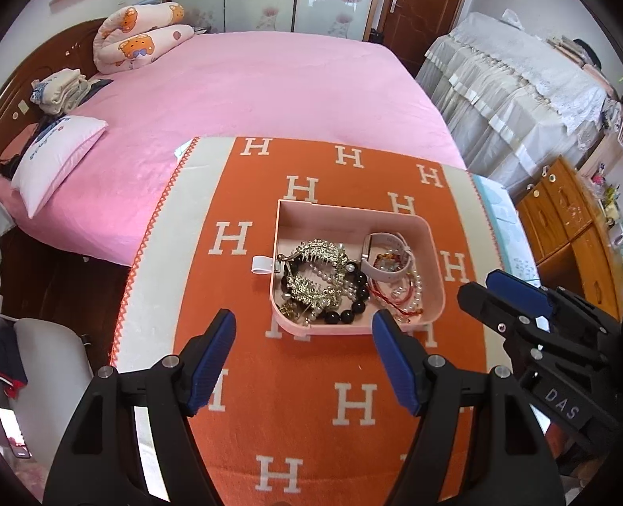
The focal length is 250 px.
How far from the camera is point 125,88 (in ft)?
2.309

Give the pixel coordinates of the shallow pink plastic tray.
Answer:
[432, 249]

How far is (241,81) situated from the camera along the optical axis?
71.9cm

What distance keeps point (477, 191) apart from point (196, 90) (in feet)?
3.014

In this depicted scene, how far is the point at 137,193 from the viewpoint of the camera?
17.72 inches

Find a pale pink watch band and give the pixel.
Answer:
(385, 260)

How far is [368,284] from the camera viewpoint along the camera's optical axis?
0.846 feet

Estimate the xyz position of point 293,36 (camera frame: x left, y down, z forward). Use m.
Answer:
(0.107, -1.421, 1.140)

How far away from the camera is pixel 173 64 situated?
0.827 metres

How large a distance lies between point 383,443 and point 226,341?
213mm

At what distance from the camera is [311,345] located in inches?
9.20

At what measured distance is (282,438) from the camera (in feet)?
0.606

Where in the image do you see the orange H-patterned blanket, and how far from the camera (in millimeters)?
(311, 401), 207 millimeters

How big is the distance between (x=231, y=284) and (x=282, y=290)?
0.057m

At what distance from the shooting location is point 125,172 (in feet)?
1.527

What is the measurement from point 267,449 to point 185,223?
276 mm

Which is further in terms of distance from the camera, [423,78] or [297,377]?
[423,78]

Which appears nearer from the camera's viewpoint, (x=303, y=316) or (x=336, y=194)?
(x=303, y=316)

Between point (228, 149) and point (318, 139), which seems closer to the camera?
point (228, 149)

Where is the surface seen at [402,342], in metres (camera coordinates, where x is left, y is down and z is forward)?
(-0.037, 0.036, 0.091)
